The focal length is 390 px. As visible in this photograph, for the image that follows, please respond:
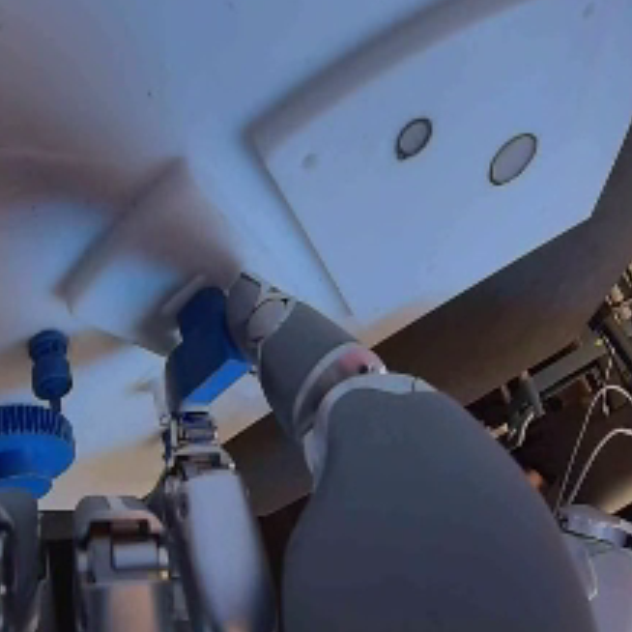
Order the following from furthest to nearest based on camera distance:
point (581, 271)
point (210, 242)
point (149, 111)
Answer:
point (581, 271)
point (210, 242)
point (149, 111)

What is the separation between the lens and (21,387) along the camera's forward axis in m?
0.122

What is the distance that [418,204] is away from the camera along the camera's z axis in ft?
0.463

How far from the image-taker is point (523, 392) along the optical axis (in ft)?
3.855

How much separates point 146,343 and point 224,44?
0.085m

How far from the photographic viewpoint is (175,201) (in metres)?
0.099

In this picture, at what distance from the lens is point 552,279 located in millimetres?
301

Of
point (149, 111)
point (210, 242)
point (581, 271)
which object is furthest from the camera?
point (581, 271)

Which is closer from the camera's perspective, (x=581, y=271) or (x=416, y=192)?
(x=416, y=192)

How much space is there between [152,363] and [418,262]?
0.398ft

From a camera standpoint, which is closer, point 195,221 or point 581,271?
point 195,221

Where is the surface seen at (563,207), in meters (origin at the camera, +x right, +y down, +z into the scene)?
(0.133, -0.054, 0.193)

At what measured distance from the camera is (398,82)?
0.099 m

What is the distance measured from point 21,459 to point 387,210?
0.161 m

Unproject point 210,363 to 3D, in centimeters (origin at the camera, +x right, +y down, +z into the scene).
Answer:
(-3.3, 1.1, 12.1)

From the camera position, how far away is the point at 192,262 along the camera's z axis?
0.117 metres

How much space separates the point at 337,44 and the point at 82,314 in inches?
3.64

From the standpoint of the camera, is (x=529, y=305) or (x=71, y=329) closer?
(x=71, y=329)

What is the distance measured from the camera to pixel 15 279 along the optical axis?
9.2cm

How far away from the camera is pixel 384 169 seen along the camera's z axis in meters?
0.121

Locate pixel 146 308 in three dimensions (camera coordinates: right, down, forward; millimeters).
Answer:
(-54, -4, 120)

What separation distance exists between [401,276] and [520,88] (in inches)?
3.29

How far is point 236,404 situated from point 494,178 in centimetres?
16.4
